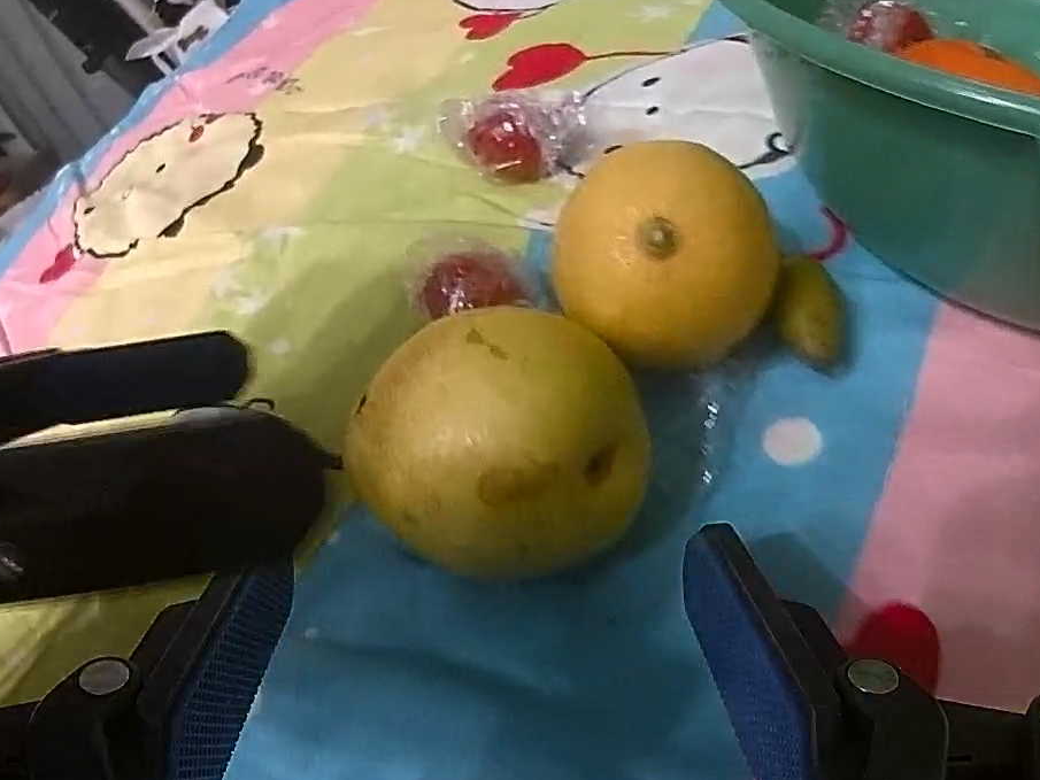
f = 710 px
<question>Does the yellow fruit at [499, 443] measure wider than 0.02 meters across? Yes or no?</question>
<answer>Yes</answer>
<question>How far is the red fruit at [468, 283] located from the yellow fruit at [499, 443]?</question>
<answer>~0.08 meters</answer>
<question>What is the depth value of the yellow fruit at [499, 443]?</question>
<answer>Around 0.12 meters.</answer>
